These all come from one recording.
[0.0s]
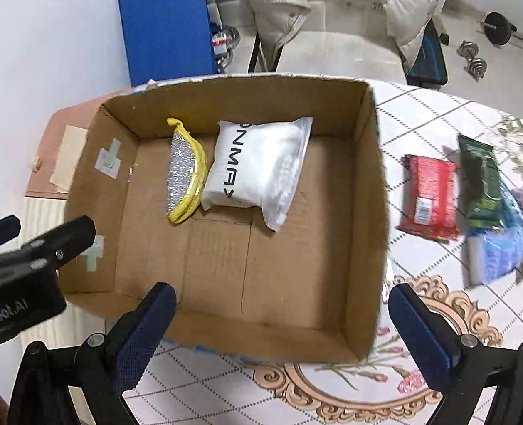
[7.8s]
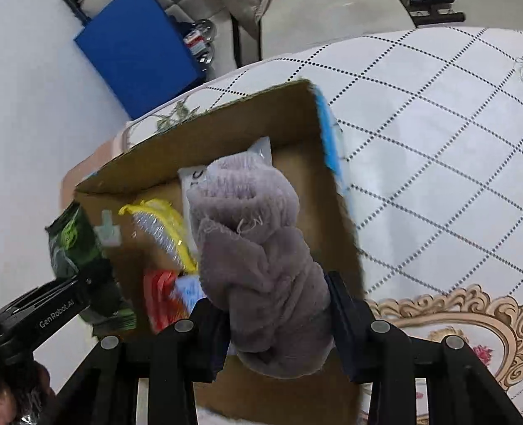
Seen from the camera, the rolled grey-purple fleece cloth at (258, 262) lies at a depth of 9.1 cm.
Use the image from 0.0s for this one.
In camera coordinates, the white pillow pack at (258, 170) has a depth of 25.2 cm.
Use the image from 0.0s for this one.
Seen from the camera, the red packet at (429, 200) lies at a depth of 24.6 cm.
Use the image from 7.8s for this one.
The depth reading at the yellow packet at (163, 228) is 27.3 cm.
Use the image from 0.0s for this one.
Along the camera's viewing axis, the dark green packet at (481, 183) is 22.7 cm out.
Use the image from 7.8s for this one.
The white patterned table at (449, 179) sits 18.9 cm from the camera.
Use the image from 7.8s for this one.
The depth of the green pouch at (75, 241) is 18.0 cm.
